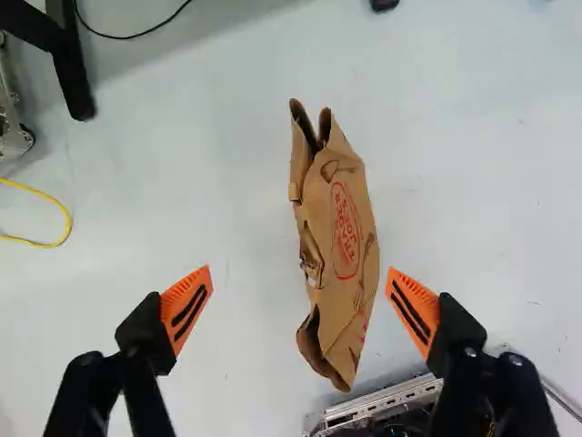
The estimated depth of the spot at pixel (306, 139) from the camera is 257 mm.
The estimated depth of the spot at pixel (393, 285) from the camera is 171 mm.
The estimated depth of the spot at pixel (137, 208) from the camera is 634 mm.
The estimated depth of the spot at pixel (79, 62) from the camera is 589 mm.
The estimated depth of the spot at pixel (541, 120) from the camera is 494 mm.
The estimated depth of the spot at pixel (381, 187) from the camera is 552 mm.
